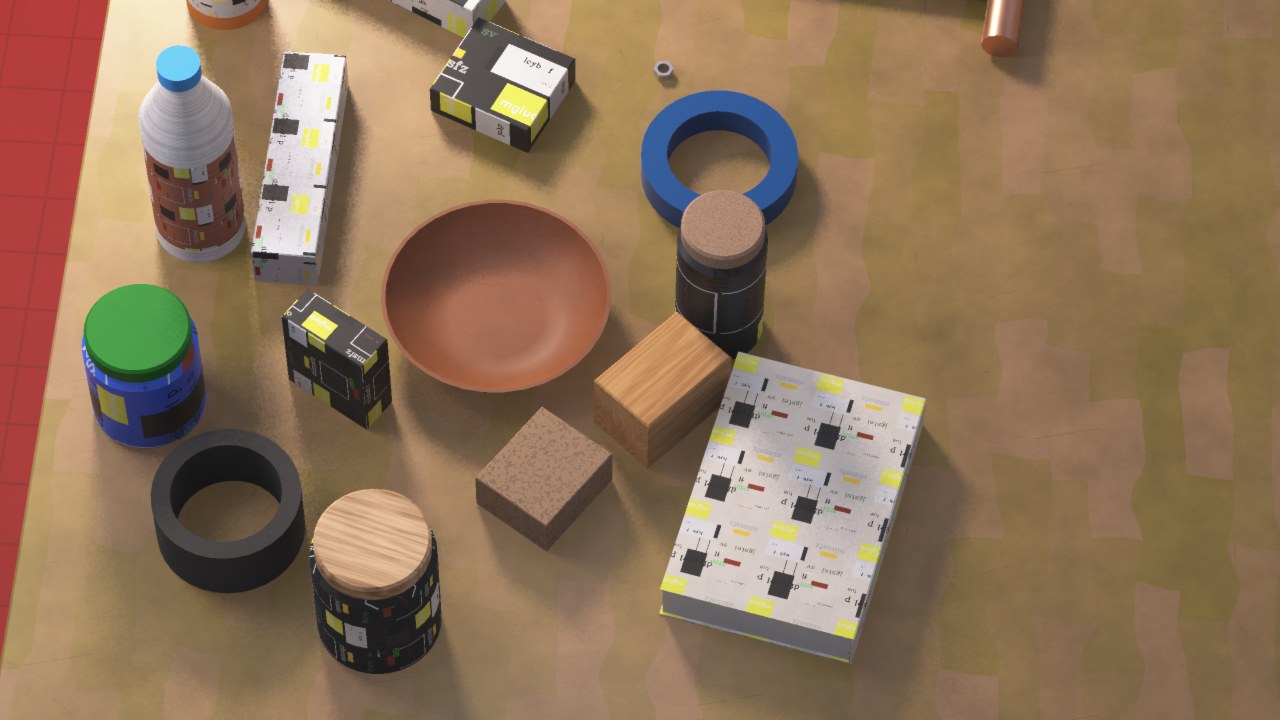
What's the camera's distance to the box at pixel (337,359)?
That's 2.89 m.
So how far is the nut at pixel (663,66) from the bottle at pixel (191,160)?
~0.39 m
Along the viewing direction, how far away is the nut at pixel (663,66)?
3.11 m, roughly.
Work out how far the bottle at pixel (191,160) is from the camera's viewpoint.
2.91 m.
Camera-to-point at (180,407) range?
It's roughly 2.90 m from the lens.
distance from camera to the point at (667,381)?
Roughly 2.90 m from the viewpoint.
